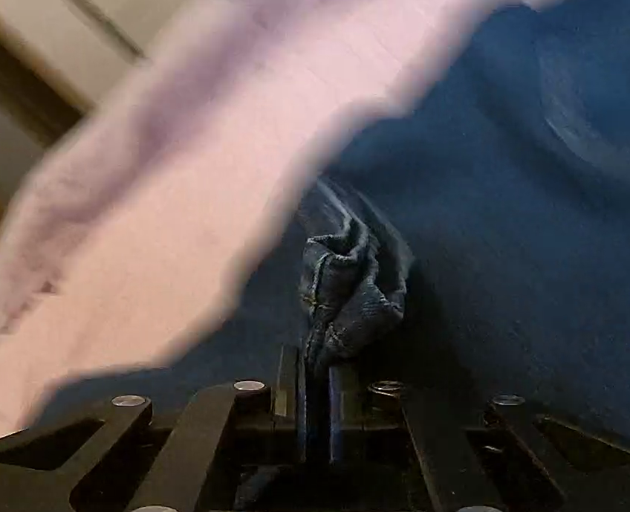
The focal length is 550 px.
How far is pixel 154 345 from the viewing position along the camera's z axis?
0.43 meters

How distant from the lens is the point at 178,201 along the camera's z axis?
59.7cm

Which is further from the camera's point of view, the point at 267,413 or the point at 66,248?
the point at 66,248

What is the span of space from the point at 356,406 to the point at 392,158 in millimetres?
161

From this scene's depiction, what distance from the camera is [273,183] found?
1.504 ft

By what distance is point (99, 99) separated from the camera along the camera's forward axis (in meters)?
2.05

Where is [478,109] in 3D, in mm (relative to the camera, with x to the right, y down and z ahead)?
(66, -59, 212)

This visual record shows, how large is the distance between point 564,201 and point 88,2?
86.98 inches

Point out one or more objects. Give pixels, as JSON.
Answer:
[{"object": "jeans", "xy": [354, 283]}]

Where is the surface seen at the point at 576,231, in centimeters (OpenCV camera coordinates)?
(8.3, -0.7, 16.2)

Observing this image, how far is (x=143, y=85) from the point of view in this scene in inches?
28.46

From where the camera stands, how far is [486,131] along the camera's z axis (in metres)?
0.21

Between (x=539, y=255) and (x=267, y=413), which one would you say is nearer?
(x=267, y=413)

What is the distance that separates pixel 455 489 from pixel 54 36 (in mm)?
2282

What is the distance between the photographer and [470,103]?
0.22m

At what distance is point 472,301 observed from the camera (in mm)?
174

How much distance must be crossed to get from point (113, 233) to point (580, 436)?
26.64 inches
